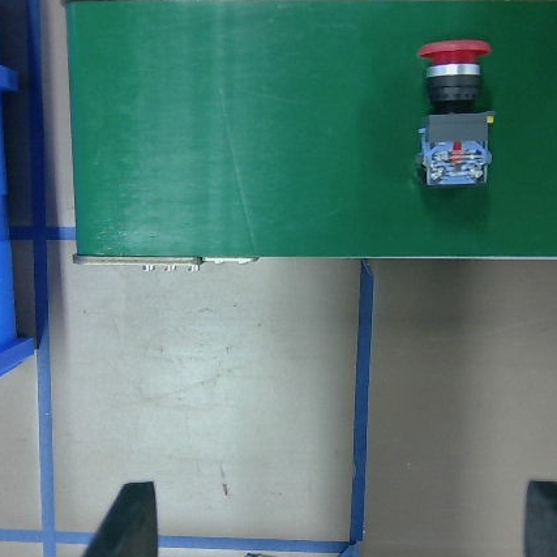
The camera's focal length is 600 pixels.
<question>From the tips of the fingers, how far is it to the red mushroom-capped push button located at <457, 51>?</question>
<answer>0.256 m</answer>
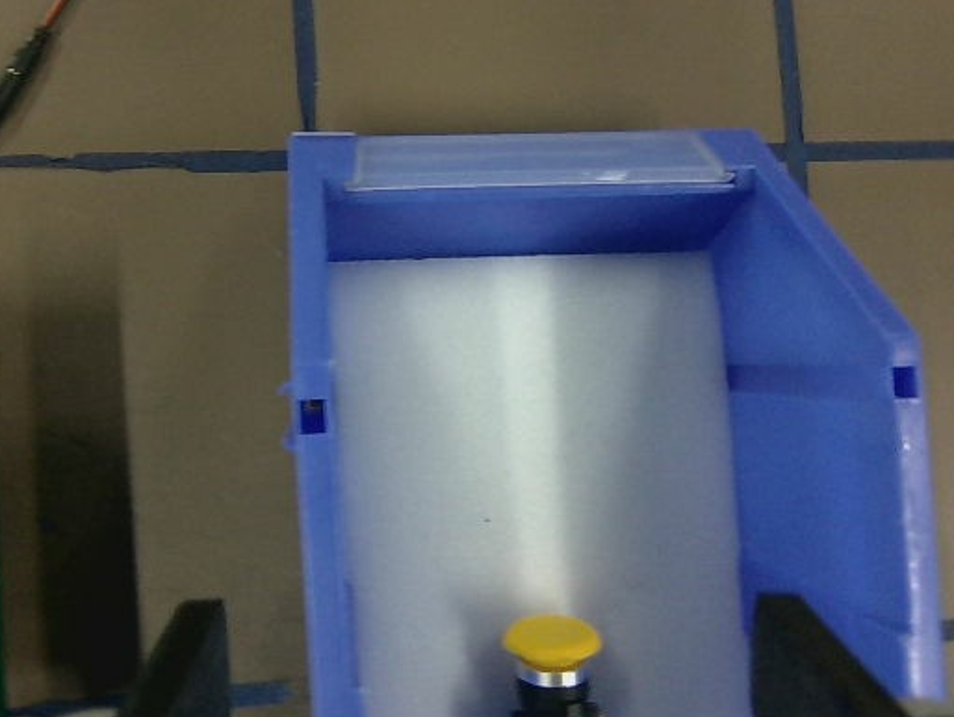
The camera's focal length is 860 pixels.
<question>From the tips of the fingers, how far is it to the yellow button located at <548, 641>?</question>
<answer>0.203 m</answer>
